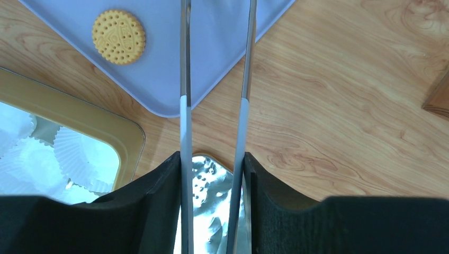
### Assuming the fingertips can cover 0.051 metres in a straight line, is the pale purple tray seen at column 147, row 78 close enough for them to reach?
a) Yes
b) No
b

### Starting at the cookie in the picture, would you move down or up to reach the pale purple tray seen at column 147, row 78?
a) up
b) down
b

### right or left: gripper position relative to the cookie in the photo?
a) right
b) left
a

